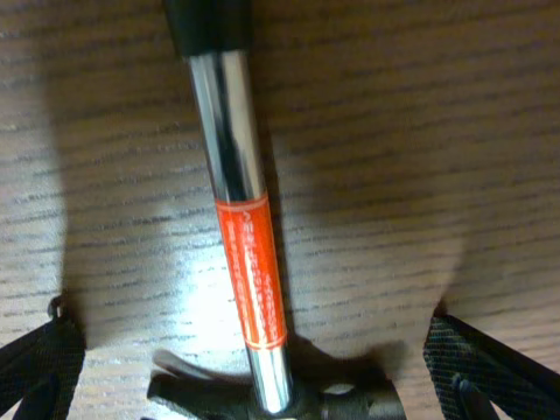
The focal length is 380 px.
is the camera less than 10 centimetres away from the surface at 415,257
(yes/no)

yes

how far the surface at 33,202 from the surface at 422,264

roughly 8.5 centimetres

Depth estimate for the surface at 33,202, please.

roughly 7.4 centimetres

Say which is nearer to the lens: the surface at 478,30 or the surface at 422,264.

the surface at 478,30

Camera distance of the surface at 39,254?

roughly 8.0 centimetres

Estimate the distance that separates the surface at 478,30 and the surface at 389,197.

roughly 3.3 centimetres

Can you estimate how far the surface at 383,182 is from the surface at 39,254?

roughly 7.6 centimetres

Give me the range from the camera to the surface at 383,182.

roughly 7.7 centimetres

